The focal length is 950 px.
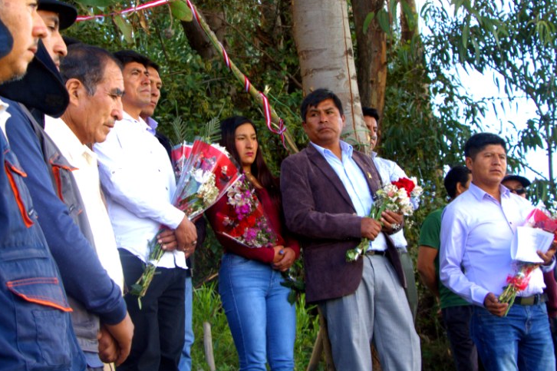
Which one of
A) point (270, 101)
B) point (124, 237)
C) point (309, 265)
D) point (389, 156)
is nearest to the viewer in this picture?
point (124, 237)

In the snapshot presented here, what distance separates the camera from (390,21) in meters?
7.02

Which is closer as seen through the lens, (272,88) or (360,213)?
(360,213)

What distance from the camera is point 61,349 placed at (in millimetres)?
2437

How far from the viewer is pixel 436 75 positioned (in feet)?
38.3

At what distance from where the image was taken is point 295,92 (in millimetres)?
10352

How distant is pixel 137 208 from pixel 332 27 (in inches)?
99.8

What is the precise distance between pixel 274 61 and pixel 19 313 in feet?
29.4

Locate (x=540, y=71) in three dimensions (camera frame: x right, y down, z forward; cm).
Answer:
(340, -149, 1236)

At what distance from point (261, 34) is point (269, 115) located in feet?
16.0

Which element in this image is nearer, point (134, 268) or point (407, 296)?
point (134, 268)

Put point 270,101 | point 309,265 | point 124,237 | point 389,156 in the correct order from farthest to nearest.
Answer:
point 389,156 > point 270,101 > point 309,265 > point 124,237

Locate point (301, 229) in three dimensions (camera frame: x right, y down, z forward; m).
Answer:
(0.14, 0.28, 6.08)

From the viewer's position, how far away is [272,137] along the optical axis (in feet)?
31.5

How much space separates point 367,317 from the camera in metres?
6.14

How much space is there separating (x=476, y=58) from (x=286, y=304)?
19.8 feet

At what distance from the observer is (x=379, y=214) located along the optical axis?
6.11 metres

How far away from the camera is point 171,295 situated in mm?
5429

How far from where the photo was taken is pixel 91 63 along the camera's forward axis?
12.8 ft

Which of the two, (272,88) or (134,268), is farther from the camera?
(272,88)

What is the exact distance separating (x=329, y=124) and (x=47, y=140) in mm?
3453

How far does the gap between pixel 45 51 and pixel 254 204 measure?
3318mm

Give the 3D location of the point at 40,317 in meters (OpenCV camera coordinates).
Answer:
(-0.59, 0.33, 2.35)
